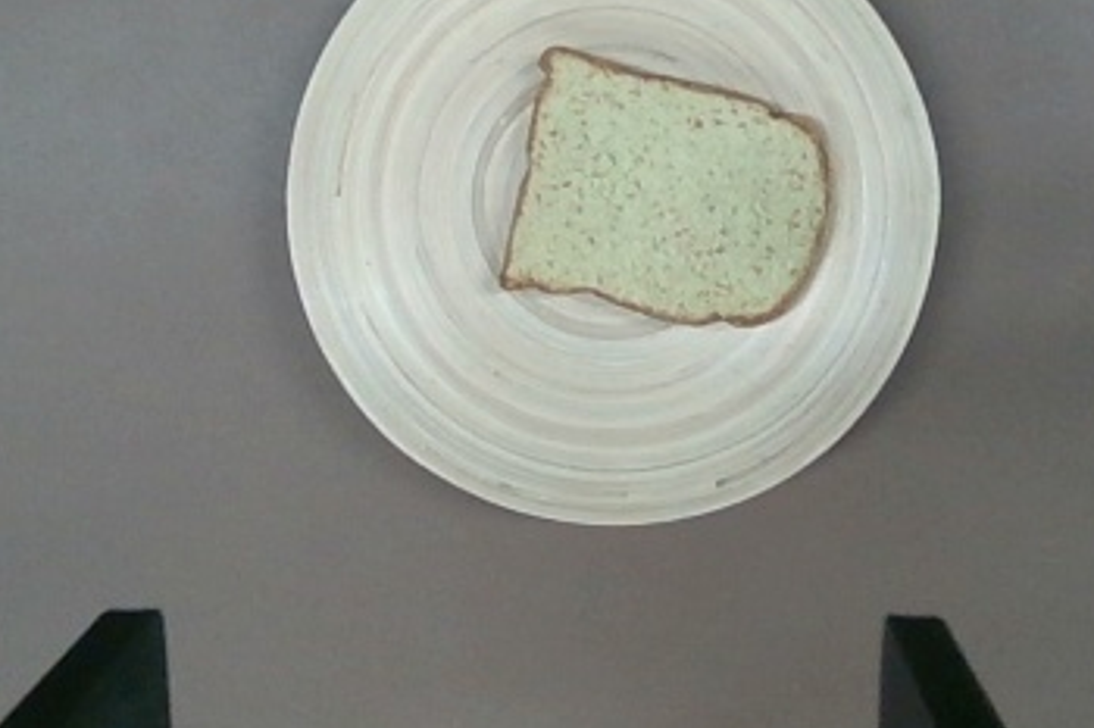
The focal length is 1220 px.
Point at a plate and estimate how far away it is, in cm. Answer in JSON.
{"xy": [579, 410], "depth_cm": 58.7}
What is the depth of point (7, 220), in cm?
60.7
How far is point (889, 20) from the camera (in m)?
0.590
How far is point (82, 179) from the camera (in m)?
0.605
